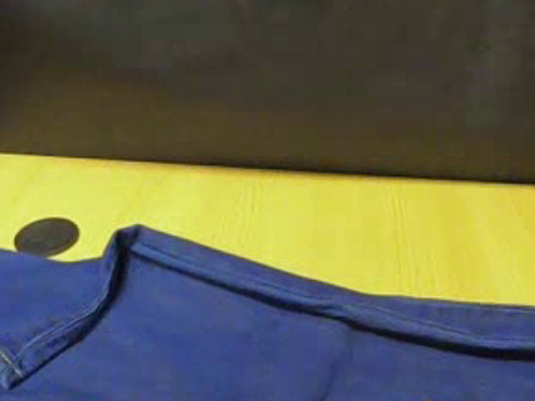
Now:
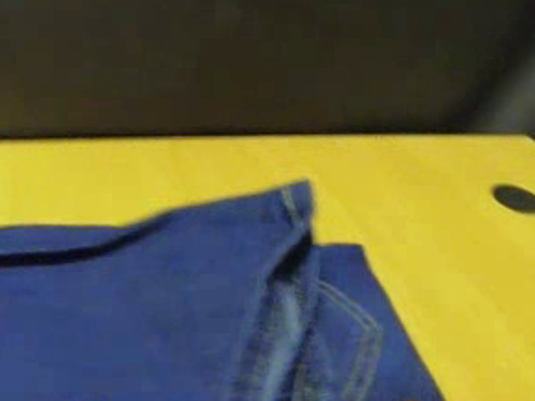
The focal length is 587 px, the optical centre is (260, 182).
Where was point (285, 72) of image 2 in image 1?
out of view
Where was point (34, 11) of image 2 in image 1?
out of view
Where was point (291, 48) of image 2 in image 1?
out of view
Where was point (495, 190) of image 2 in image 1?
out of view
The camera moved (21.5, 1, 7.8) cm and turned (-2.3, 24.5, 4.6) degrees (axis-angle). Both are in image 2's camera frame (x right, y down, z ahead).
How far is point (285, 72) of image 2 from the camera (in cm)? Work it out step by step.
Same point in image 1: out of view, so can't triangulate
Depth by eye: about 50.4 cm
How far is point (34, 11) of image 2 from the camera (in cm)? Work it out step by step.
Same point in image 1: out of view, so can't triangulate
Depth by eye: about 41.1 cm
